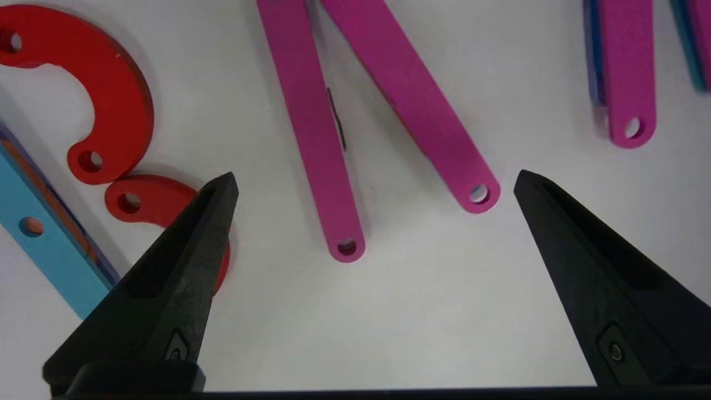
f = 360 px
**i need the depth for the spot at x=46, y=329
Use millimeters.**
180 millimeters

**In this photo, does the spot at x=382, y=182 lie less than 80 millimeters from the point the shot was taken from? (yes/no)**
No

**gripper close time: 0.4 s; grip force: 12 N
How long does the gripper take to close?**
The gripper takes 0.4 s to close.

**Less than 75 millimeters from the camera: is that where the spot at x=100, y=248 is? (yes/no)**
No

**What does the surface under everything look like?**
A plain, whitish flat surface

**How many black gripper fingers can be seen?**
Two

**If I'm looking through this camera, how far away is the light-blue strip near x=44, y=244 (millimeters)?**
154 millimeters

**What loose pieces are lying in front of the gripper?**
Magenta strips, blue strips, red curved pieces

